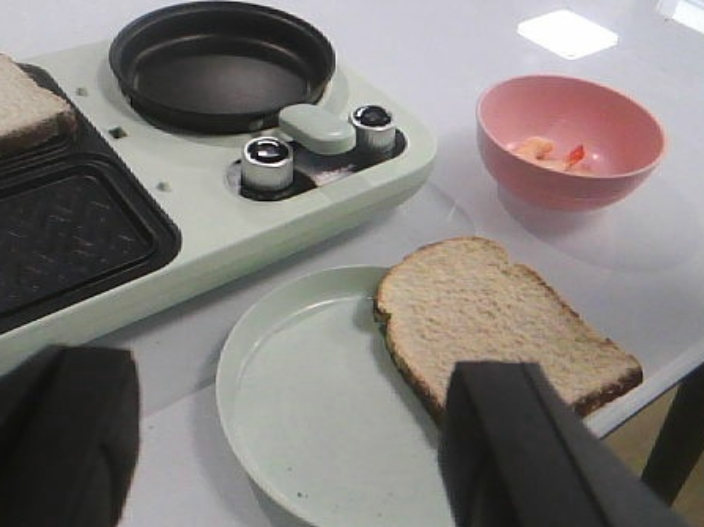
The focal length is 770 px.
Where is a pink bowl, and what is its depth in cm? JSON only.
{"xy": [566, 110], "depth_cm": 62.2}
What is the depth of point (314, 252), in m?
0.533
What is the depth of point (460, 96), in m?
0.701
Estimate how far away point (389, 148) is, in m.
0.525
